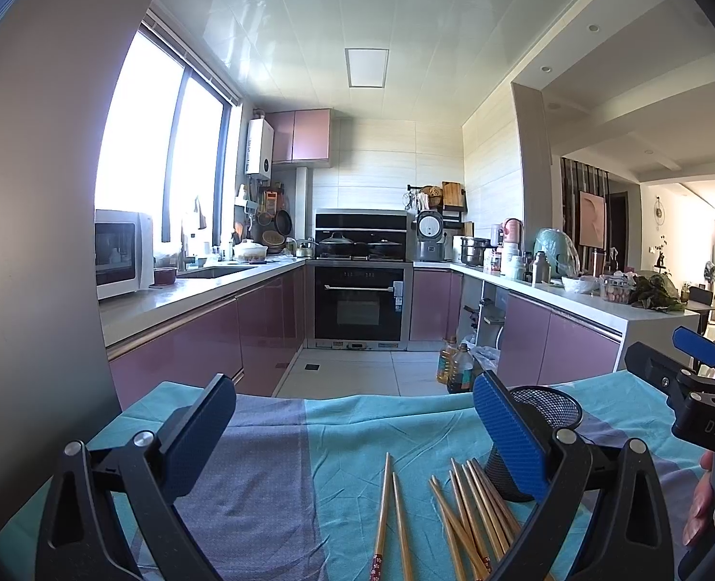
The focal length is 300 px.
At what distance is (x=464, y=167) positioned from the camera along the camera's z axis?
2.789m

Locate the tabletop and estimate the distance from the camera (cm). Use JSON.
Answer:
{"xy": [264, 486], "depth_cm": 23.7}

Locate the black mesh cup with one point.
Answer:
[547, 412]

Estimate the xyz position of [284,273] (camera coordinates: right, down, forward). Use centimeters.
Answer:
(-47.6, -11.1, 188.7)

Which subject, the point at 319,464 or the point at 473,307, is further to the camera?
the point at 473,307

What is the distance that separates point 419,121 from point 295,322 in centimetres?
236.7

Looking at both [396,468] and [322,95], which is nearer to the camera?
[396,468]

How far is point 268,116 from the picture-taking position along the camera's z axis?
2.490 m

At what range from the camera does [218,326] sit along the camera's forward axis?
37.19 inches

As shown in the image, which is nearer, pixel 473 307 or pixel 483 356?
pixel 483 356

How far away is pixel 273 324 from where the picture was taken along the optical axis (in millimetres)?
1654

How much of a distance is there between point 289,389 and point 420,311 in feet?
4.164

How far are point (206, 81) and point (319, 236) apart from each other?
1.776 m

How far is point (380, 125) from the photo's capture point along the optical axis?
9.003ft

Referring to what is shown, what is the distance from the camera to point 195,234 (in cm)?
153.9

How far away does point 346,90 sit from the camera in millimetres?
2128

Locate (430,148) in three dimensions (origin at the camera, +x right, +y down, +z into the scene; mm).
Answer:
(764, -1479, 2784)

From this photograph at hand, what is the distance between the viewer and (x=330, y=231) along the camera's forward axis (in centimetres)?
279.9

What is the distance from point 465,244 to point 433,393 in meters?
1.164
